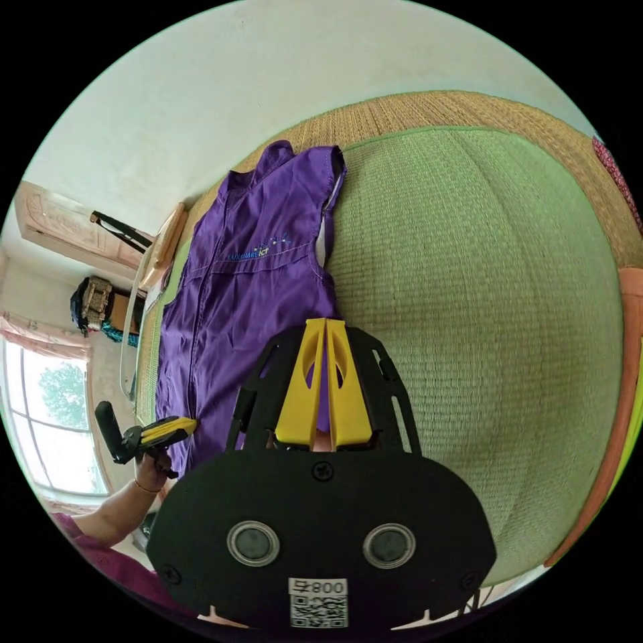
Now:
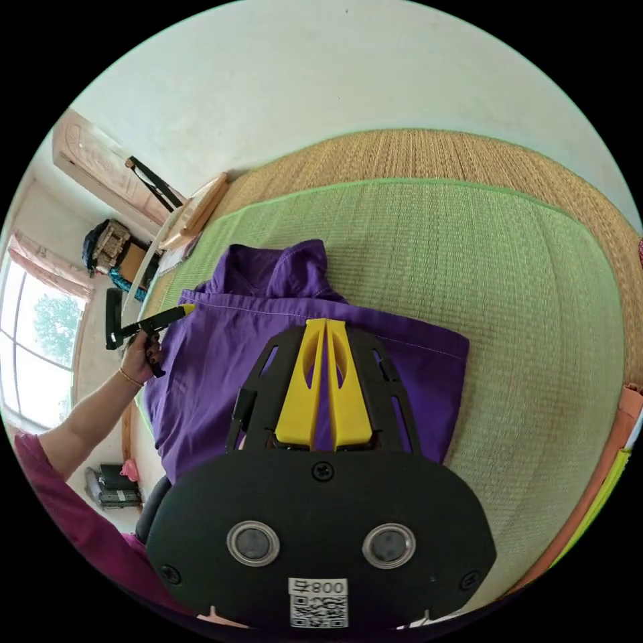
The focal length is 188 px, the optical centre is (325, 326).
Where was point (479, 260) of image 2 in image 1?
[401, 195]
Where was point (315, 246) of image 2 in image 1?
moved
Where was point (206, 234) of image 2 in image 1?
[177, 261]
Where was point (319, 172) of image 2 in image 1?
hidden
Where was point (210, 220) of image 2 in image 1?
[178, 249]
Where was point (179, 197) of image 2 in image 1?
[147, 237]
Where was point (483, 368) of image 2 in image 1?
[429, 285]
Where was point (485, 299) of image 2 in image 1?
[413, 224]
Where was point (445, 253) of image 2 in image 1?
[368, 200]
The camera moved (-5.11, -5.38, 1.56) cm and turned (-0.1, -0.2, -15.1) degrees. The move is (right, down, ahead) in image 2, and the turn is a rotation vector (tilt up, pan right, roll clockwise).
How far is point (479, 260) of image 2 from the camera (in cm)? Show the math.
Same point in image 1: (401, 195)
Lens distortion: too large to triangulate
Depth by eye ≈ 17.2 cm
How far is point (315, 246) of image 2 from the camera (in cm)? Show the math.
Same point in image 1: it moved, so can't triangulate
Depth by eye ≈ 23.5 cm
